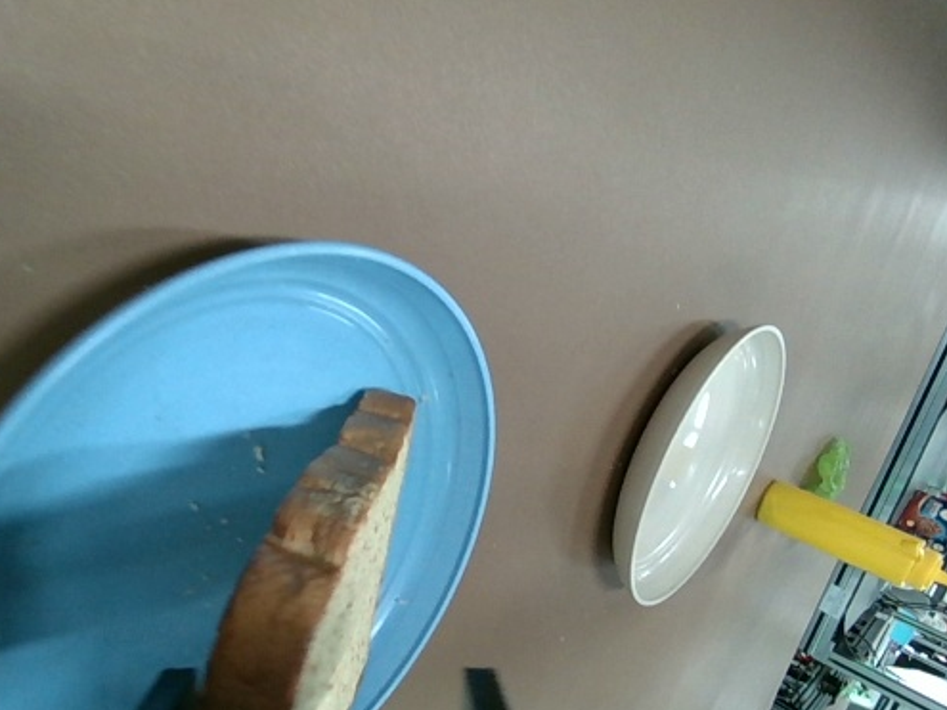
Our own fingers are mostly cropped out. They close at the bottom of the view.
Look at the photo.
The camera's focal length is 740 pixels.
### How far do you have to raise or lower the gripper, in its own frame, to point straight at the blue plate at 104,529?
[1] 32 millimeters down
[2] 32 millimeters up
[2]

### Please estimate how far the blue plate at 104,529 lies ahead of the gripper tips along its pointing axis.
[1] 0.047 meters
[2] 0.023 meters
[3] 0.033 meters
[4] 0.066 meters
[3]

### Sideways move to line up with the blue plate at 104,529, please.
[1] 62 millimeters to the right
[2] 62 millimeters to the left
[2]

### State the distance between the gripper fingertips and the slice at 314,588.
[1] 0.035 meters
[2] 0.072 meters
[1]

